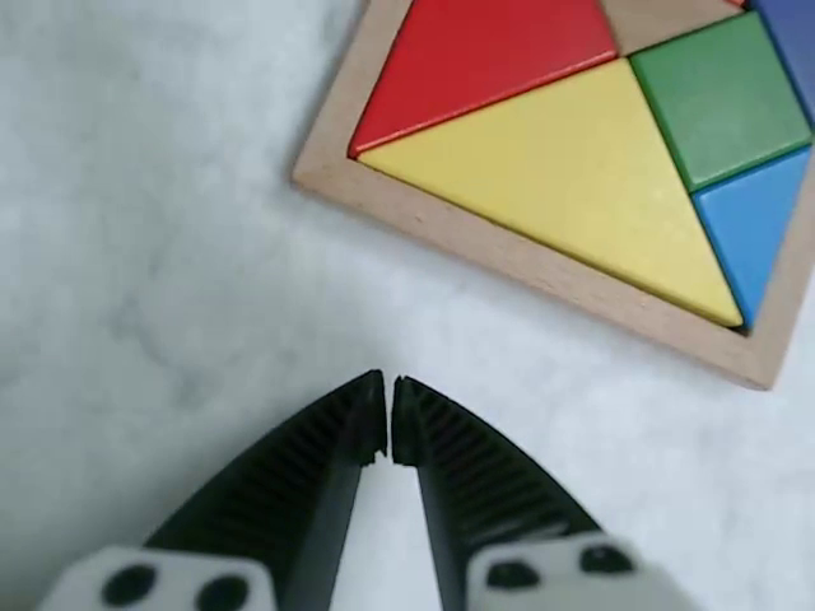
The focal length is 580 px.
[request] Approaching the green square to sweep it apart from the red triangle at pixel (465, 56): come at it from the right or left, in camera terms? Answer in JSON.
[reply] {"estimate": "left"}
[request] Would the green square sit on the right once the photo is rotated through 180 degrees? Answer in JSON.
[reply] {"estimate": "no"}
